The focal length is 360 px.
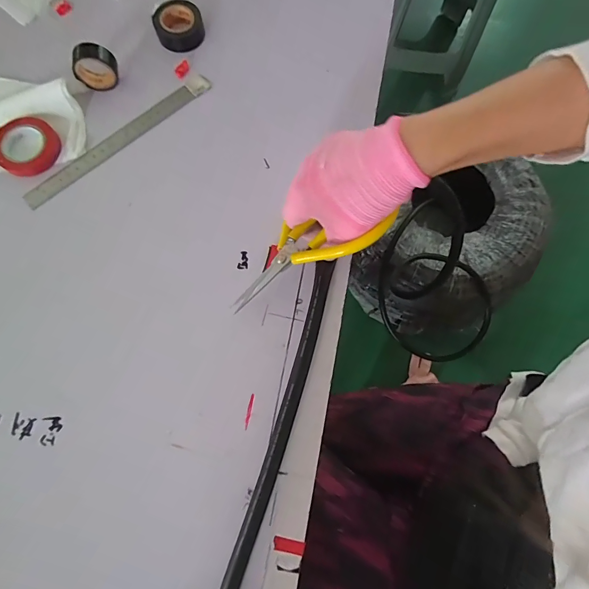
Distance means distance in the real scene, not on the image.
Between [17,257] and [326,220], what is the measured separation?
0.449 metres

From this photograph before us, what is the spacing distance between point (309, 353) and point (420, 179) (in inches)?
6.31

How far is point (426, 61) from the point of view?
1.062m

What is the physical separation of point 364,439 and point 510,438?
149mm

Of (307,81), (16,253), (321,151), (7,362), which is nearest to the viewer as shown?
(321,151)

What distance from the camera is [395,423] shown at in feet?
1.381

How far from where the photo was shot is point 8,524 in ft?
1.082

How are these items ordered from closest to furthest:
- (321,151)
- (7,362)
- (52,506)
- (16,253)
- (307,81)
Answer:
(321,151), (52,506), (7,362), (16,253), (307,81)

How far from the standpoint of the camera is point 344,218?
0.898ft

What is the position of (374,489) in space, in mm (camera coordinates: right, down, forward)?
(92, 224, 414)

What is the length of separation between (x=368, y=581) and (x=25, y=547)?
0.316m

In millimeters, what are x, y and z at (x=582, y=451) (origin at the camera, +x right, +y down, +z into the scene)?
(190, 103, 238)

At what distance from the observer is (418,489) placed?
1.353 ft

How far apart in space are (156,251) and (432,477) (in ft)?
1.612

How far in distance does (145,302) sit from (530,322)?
0.999 m

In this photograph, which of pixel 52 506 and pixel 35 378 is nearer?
pixel 52 506

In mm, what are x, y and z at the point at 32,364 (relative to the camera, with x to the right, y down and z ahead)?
(-329, 89, 454)

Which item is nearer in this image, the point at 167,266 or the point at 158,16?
the point at 158,16

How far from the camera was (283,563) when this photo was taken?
287 millimetres

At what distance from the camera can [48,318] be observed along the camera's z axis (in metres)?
0.489

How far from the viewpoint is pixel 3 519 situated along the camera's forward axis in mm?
330

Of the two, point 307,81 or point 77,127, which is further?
point 307,81

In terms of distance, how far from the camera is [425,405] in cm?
44.4
